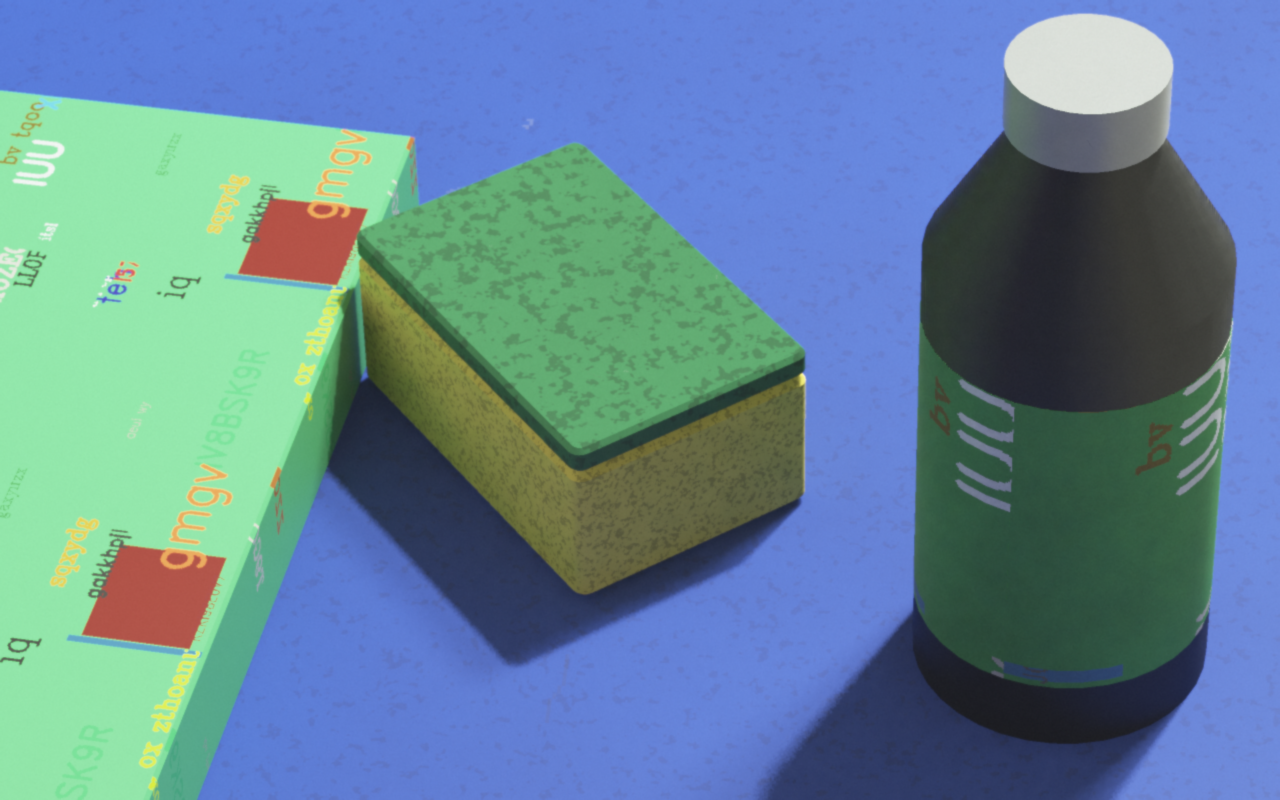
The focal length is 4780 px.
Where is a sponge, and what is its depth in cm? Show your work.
Pixel: (583, 366)
Opposite edges: (430, 201), (740, 523)
Span in the image = sqrt((740 - 430)^2 + (523 - 201)^2) = 447 px
Physical span: about 9.4 cm
Distance from the camera = focal length * physical span / span in the image = 4780 * 9.4 / 447 = 100.5 cm
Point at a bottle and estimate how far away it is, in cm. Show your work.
Pixel: (1071, 401)
Opposite edges: (918, 373), (1227, 384)
Span in the image = sqrt((1227 - 918)^2 + (384 - 373)^2) = 309 px
Physical span: about 5.7 cm
Distance from the camera = focal length * physical span / span in the image = 4780 * 5.7 / 309 = 88.2 cm
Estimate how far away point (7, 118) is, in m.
1.036
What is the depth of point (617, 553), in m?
0.951
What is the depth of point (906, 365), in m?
1.008
